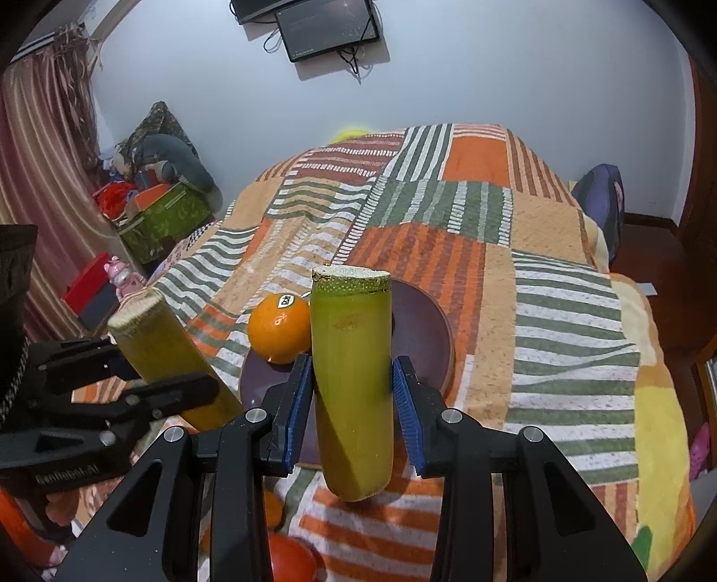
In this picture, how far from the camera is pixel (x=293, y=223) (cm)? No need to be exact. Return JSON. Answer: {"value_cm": 42}
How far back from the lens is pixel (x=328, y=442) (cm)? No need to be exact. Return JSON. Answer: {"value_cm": 11}
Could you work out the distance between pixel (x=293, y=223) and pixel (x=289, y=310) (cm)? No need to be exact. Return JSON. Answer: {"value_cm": 23}
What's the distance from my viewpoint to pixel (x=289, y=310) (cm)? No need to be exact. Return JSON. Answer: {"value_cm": 23}
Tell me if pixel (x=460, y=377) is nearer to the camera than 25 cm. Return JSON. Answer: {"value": true}
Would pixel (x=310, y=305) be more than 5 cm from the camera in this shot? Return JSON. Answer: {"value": true}
